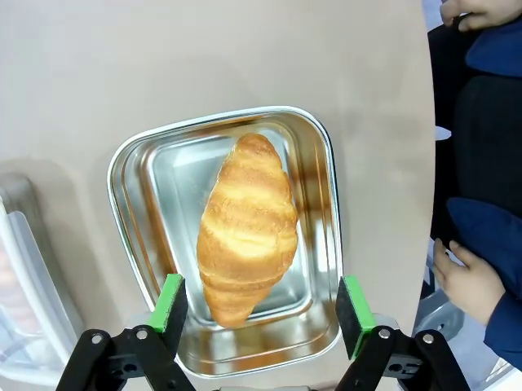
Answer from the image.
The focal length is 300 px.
(1) I need to know which of the open steel airtight container and the golden croissant is farther from the camera.
Solution: the open steel airtight container
(2) Check whether the width of the golden croissant is under 10 centimetres. (yes/no)
Solution: yes
